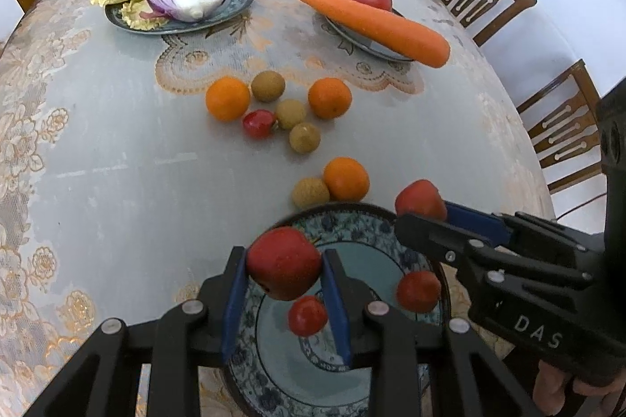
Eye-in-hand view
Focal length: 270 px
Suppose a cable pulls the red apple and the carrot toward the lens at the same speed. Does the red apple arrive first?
yes
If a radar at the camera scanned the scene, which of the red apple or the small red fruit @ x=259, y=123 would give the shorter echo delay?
the red apple
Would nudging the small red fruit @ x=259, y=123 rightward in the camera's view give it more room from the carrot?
no
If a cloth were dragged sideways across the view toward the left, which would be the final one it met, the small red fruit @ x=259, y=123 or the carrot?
the small red fruit
